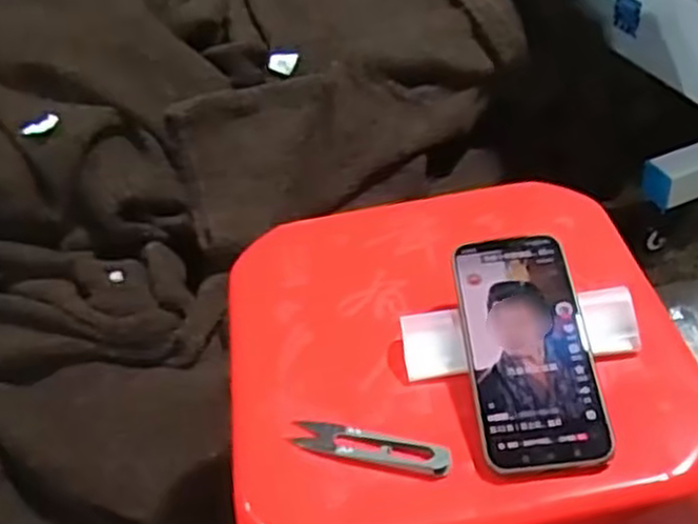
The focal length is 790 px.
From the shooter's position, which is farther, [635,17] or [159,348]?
[635,17]

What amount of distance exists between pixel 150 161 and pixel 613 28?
0.917 m

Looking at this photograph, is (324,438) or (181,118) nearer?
(324,438)

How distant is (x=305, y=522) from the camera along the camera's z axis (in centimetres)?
46.3

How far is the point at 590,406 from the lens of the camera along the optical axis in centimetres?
46.4

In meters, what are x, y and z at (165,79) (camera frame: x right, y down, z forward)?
(-0.225, -0.224, 0.978)

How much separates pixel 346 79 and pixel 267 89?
4.03 inches

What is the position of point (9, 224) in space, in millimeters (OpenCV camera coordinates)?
(-379, -42, 896)

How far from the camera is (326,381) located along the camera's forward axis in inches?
20.66

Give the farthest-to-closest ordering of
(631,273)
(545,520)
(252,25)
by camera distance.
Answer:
(252,25) > (631,273) > (545,520)

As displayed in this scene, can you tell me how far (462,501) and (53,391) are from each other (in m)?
0.533

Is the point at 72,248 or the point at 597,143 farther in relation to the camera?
the point at 597,143

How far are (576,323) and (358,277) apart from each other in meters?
0.172

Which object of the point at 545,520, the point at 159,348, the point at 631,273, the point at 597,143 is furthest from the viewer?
the point at 597,143

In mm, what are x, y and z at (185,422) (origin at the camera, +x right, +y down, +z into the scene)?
(-180, 177, 876)

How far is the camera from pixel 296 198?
0.968 metres

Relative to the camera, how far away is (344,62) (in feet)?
3.364

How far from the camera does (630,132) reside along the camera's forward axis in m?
1.275

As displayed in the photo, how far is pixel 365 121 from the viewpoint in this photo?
40.15 inches

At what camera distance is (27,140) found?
0.905 meters

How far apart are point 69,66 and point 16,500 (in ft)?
1.604

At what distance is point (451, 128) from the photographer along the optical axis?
106.2 centimetres

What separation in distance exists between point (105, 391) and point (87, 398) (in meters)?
0.021
